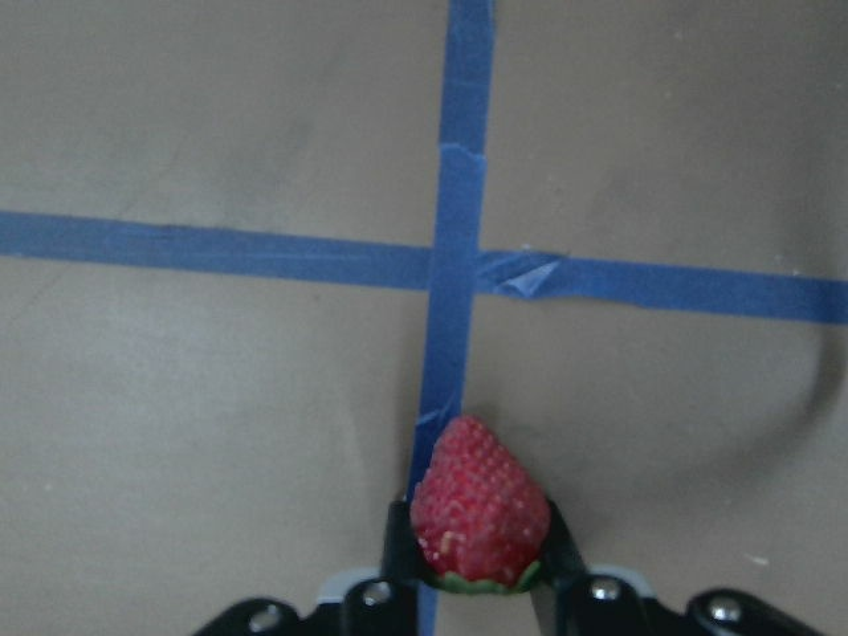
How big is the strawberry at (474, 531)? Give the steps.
True size ≈ 3.1 cm
Endpoints: (459, 590), (499, 443)
Size in pixels = √((499 - 459)² + (590 - 443)²) = 152 px
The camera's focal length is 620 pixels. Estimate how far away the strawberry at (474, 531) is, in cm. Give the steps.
Distance = focal length · true size / size in pixels = 620 · 3.1 / 152 = 12.6 cm
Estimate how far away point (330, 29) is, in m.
0.13
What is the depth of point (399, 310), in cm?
14.0
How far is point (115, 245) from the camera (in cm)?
13.8
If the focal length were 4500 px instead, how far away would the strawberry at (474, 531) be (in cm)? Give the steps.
Distance = focal length · true size / size in pixels = 4500 · 3.1 / 152 = 91.8 cm
